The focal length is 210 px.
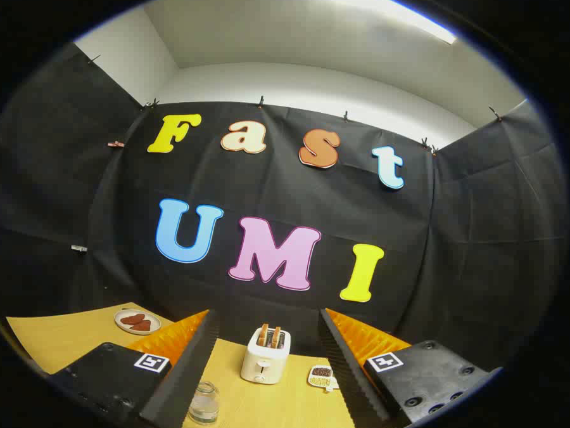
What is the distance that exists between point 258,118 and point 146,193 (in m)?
0.804

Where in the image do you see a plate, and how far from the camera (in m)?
(137, 321), 0.604 m

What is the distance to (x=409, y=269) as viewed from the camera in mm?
862

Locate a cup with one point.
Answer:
(204, 403)

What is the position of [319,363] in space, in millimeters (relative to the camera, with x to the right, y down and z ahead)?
(152, 672, 608)

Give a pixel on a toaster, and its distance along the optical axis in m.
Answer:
(265,359), 0.448 m

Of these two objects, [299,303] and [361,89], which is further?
[361,89]

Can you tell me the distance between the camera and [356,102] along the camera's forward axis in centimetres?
119.2

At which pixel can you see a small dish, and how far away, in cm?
(321,375), 50.4 cm

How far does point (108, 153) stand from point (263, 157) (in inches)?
40.88

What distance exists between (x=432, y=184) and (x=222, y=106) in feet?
4.520

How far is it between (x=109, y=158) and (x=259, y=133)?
1.002 meters

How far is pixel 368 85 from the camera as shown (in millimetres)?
1244

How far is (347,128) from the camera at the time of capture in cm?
107.6

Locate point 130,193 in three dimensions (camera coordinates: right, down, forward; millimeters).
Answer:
(-896, -156, 970)

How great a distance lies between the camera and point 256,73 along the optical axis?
129.7cm

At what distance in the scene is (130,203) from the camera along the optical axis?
3.133 feet

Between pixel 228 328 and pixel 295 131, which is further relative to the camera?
pixel 295 131

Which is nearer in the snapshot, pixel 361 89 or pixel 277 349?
pixel 277 349

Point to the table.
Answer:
(50, 346)

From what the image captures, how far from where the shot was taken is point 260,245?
87.9 centimetres

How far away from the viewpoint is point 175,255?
2.877 ft
